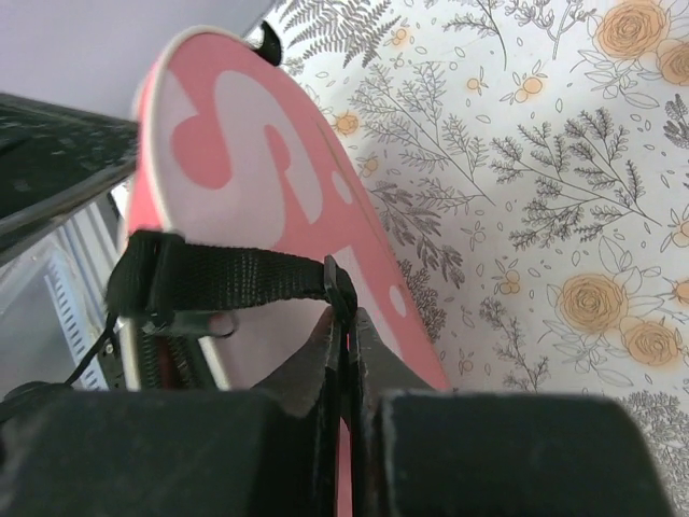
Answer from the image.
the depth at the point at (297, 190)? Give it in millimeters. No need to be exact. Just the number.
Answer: 197
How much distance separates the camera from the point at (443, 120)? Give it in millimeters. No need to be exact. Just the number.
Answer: 326
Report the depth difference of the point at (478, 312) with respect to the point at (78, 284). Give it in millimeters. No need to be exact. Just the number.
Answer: -201
